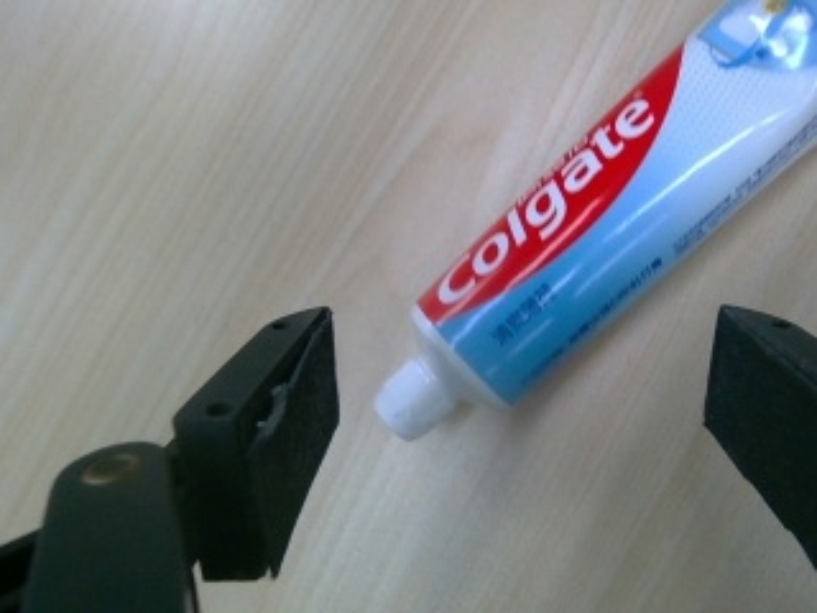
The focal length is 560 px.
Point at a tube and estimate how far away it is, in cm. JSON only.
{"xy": [642, 218], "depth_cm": 13.1}
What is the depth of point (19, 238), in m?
0.22
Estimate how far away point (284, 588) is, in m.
0.18
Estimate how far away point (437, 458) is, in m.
0.17
